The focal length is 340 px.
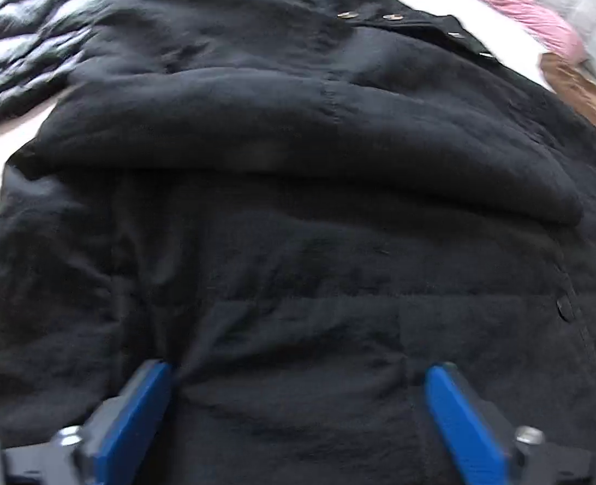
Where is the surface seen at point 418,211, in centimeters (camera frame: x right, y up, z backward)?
(6.0, 1.6, -16.1)

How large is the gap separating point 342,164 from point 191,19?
141mm

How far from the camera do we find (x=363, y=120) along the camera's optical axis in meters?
0.144

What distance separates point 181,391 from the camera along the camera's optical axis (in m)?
0.105

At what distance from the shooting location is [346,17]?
25.9cm

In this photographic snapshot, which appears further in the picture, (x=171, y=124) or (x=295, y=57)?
(x=295, y=57)

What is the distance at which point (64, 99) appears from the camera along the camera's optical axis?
118 mm

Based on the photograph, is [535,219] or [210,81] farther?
[535,219]

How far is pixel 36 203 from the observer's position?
0.358 ft

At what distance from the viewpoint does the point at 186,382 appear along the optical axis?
0.107 meters

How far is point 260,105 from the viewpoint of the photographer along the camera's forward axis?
13.3 centimetres

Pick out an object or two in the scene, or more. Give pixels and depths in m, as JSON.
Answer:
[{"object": "large black padded coat", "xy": [301, 238], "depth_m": 0.139}]

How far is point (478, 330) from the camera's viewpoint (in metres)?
0.134

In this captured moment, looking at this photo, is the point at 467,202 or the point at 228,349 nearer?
the point at 228,349

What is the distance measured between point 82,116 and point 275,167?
9.1cm

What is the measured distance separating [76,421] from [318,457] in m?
0.086

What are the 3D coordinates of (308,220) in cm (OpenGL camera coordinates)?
(0.4, 0.9, -14.5)
